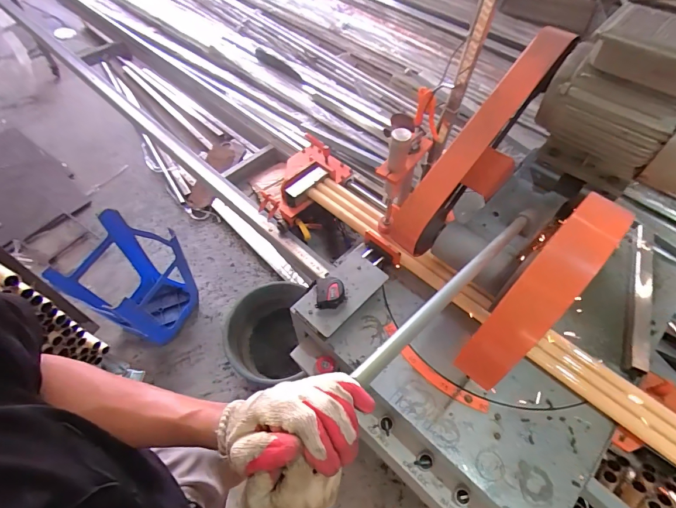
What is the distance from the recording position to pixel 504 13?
217.0 cm

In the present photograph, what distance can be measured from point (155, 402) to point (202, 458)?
0.362 metres

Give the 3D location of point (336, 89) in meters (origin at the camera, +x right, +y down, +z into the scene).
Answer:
(-0.009, -0.964, 2.214)

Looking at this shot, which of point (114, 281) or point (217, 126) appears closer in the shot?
point (114, 281)

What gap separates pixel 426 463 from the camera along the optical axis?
73.3 centimetres

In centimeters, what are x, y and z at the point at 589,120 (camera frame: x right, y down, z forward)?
(46.0, -24.4, 69.0)

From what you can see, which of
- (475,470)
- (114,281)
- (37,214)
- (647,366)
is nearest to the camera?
(475,470)

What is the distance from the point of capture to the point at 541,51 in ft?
2.346

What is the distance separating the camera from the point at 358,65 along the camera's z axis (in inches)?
90.10

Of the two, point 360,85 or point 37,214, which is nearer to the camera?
point 37,214

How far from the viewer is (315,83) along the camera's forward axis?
7.243 feet

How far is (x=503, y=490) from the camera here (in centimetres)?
64.6

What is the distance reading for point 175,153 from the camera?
121.9 cm

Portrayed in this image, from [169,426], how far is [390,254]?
0.622 meters

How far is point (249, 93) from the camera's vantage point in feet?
7.428

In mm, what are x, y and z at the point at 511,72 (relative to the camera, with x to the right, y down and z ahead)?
(330, -344, 717)

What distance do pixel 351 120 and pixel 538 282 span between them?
172.0 cm

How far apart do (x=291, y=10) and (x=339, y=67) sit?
56.2 cm

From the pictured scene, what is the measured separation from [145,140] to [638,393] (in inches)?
91.67

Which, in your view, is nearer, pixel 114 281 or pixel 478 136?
pixel 478 136

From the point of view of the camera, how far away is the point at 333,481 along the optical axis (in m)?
0.361

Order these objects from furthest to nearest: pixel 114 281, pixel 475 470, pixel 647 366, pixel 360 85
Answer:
pixel 360 85, pixel 114 281, pixel 647 366, pixel 475 470

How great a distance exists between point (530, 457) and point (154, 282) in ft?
4.678
